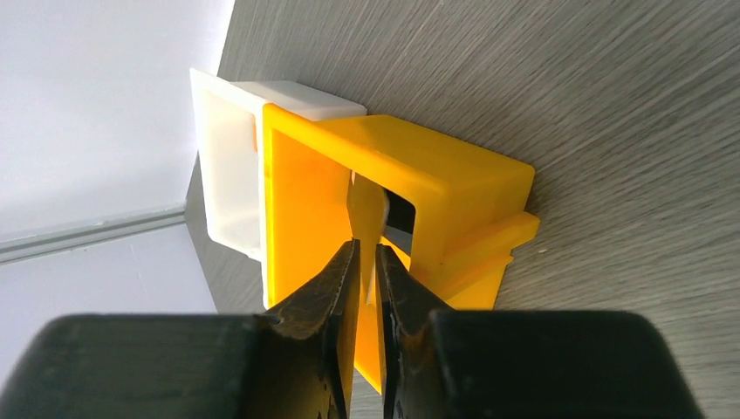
In three-dimensional space, how far apart are the point at column 148, row 271 and the point at column 467, row 78? [centimetres] Just the number.

77.3

In three-dimensional space, how far apart are the point at column 572, row 341 and the point at column 196, row 26? [centimetres] Just the number.

48.1

In three-dimensional space, how far apart are the point at column 635, row 266 and the point at column 661, row 151? [centimetres] Just the number.

4.5

Find out if the point at column 148, row 271 is farther than 200cm from the camera

no

is the point at column 572, row 341 behind the point at column 196, row 26 depth-wise

no

Depth estimate for the point at column 661, row 151, please. [centimetres] Just the number.

13.2

Need the farther of the point at column 635, row 266 and the point at column 467, row 78 from the camera.

point at column 467, row 78

please estimate depth for the point at column 291, row 205
[centimetres] Just the number.

21.8

